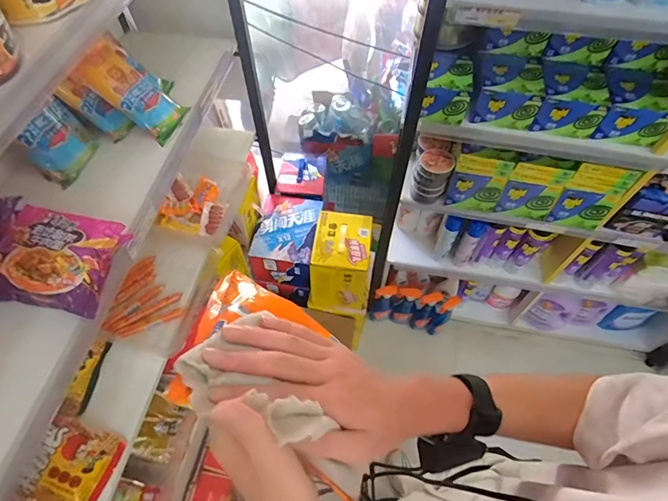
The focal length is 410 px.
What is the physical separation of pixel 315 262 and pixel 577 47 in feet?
2.69

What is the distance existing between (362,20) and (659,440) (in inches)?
78.69

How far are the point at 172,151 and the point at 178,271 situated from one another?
31.2 centimetres

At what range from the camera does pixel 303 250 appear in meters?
1.34

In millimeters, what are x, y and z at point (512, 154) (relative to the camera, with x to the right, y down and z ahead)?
(434, -233, 989)

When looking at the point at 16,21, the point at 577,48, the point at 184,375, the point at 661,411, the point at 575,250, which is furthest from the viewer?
the point at 575,250

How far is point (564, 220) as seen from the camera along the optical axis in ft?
3.59

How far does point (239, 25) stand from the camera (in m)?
1.04

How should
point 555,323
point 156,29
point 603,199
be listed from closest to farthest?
point 603,199
point 156,29
point 555,323

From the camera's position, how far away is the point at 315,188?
1483 mm

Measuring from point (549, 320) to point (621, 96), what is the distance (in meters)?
0.98

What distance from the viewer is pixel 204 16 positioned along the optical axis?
3.297 ft

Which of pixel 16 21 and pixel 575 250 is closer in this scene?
pixel 16 21

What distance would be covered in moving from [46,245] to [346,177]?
1250 millimetres

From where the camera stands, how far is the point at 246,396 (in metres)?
0.27

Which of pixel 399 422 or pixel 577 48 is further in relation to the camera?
pixel 577 48

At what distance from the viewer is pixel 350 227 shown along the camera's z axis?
1.27 m

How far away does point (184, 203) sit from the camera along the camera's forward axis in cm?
109.2

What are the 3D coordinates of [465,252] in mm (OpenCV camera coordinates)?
(451, 7, 1402)

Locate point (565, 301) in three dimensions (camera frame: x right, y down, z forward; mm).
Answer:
(842, 187, 1482)

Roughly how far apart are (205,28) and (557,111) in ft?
2.82

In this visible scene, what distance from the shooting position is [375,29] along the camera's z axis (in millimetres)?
1933

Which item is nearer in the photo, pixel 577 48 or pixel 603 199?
pixel 577 48
